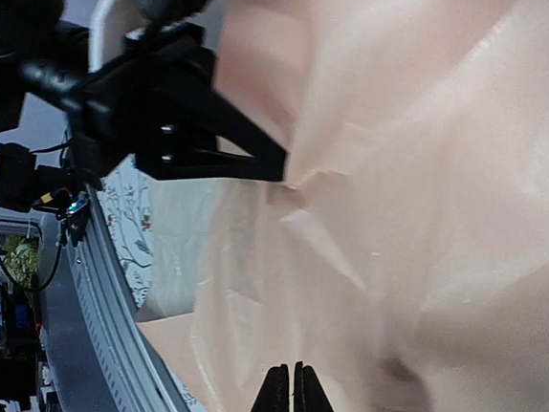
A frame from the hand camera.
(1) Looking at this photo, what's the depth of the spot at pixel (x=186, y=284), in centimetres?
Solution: 22.2 centimetres
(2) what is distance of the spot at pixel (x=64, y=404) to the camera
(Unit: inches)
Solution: 19.6 inches
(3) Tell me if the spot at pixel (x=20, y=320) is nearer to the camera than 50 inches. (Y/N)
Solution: N
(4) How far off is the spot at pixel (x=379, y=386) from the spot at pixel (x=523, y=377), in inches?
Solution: 2.5 inches
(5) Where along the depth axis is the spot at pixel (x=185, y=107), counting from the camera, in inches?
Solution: 5.5 inches
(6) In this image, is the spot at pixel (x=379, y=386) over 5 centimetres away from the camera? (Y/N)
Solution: Y
